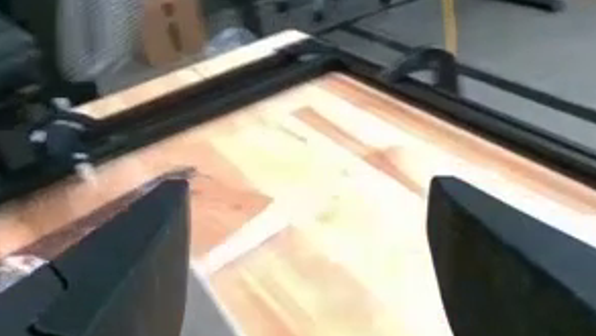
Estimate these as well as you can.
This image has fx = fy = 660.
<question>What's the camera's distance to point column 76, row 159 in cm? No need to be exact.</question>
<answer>Approx. 66 cm.</answer>
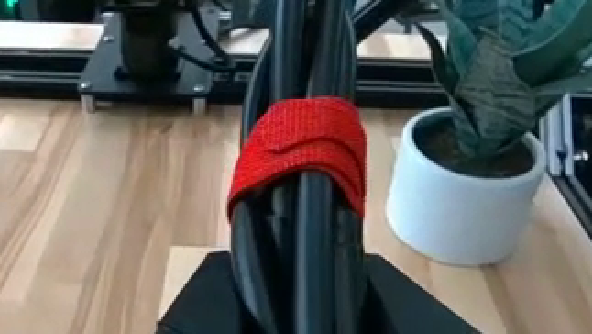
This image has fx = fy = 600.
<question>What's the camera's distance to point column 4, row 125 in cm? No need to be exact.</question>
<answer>Approx. 53 cm.</answer>
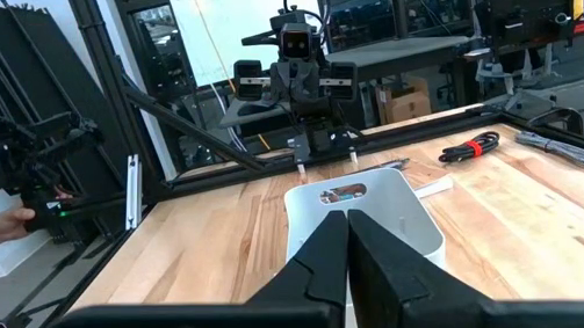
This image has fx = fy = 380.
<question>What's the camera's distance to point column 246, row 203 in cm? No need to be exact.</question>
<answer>Approx. 67 cm.</answer>
